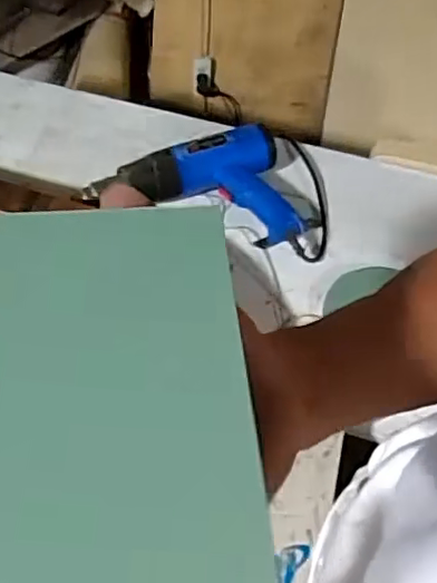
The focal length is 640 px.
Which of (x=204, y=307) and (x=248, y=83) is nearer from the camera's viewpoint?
(x=204, y=307)

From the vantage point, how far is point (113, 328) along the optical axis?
0.810 feet

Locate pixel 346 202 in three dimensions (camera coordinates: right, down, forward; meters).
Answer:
(0.180, -0.129, 0.888)

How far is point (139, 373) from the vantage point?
0.813 ft

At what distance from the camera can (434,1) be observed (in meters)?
1.686

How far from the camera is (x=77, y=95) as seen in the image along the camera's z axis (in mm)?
959

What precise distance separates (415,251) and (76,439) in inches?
27.22

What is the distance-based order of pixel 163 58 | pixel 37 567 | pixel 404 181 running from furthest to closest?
pixel 163 58
pixel 404 181
pixel 37 567

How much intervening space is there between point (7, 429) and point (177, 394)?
0.204 feet

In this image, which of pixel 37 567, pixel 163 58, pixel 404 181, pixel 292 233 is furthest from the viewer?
pixel 163 58

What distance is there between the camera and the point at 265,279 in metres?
0.804

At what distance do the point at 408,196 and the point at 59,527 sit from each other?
2.560 ft

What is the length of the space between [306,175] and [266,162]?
0.251 ft

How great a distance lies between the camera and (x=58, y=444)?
0.794 ft

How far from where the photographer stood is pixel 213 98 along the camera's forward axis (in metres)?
1.983

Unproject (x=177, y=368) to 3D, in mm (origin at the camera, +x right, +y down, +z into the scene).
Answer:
(-15, 27, 249)

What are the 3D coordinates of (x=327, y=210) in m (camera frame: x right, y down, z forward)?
(0.150, -0.116, 0.874)

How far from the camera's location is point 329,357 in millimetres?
339

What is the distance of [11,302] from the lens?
0.240 meters

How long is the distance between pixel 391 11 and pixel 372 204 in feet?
3.487

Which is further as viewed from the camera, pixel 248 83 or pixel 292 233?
pixel 248 83

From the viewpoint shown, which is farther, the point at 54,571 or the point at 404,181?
the point at 404,181

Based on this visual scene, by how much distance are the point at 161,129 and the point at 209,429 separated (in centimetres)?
77.6
